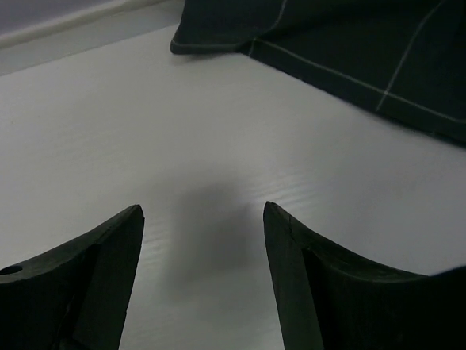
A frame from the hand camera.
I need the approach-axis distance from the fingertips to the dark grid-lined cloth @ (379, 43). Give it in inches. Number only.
4.0
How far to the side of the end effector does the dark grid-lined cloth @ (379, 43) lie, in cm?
right: 10.7
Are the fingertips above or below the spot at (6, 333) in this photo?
above
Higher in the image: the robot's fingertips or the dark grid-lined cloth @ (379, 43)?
the dark grid-lined cloth @ (379, 43)
